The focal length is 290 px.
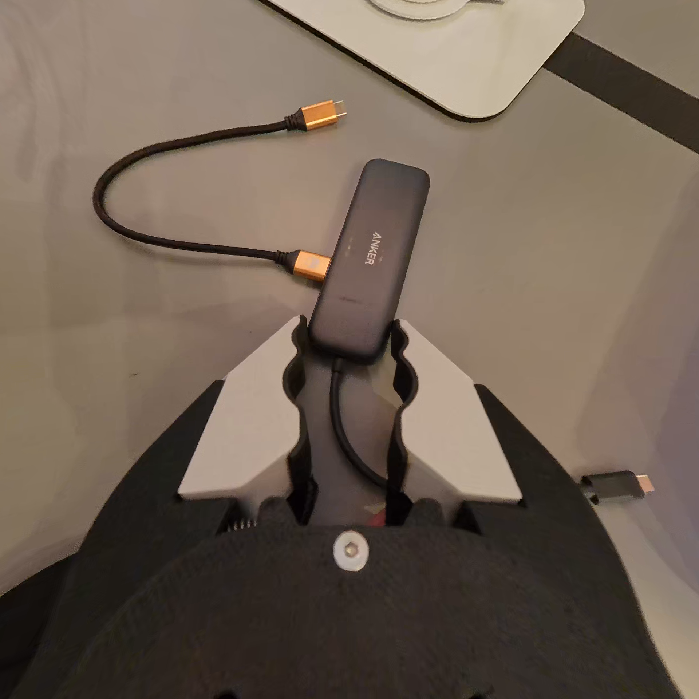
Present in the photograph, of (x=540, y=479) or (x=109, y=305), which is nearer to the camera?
(x=540, y=479)

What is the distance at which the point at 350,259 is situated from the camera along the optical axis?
152 millimetres

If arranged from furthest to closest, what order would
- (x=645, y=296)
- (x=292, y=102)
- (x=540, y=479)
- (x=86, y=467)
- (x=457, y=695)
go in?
(x=292, y=102) > (x=645, y=296) > (x=86, y=467) > (x=540, y=479) > (x=457, y=695)

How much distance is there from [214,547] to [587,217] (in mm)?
243

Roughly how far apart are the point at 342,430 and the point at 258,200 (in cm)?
14.1

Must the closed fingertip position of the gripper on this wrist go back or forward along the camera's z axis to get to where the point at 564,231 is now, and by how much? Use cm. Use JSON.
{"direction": "forward", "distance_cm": 2.5}

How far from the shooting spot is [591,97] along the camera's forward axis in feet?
0.670

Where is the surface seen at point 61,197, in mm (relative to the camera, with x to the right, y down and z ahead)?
(-165, -87, 168)

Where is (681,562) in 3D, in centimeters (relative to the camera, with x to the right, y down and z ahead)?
(15.4, 9.9, 13.6)

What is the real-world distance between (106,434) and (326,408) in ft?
0.342

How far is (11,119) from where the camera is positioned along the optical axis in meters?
0.179

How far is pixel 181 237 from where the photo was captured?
0.544 feet

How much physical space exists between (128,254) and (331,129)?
0.474 feet

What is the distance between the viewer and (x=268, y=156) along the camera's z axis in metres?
0.182

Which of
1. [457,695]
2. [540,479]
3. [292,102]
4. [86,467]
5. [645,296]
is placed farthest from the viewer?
[292,102]

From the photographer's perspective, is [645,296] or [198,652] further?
[645,296]

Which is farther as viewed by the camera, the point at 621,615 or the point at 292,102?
the point at 292,102

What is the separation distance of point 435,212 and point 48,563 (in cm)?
25.6

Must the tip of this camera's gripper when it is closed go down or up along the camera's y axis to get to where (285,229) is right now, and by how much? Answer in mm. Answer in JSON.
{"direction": "up", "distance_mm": 55}

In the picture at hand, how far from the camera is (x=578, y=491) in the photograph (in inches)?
2.49

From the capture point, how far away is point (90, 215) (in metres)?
0.166

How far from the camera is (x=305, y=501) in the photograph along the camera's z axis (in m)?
0.135

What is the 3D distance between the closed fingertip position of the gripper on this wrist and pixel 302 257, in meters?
0.043

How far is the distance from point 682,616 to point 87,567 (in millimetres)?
225

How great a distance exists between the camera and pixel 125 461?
13.6 centimetres

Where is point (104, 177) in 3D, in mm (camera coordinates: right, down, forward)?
(-140, -98, 168)

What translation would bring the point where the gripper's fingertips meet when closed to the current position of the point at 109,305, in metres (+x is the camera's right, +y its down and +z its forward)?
(-0.127, -0.008, 0.002)
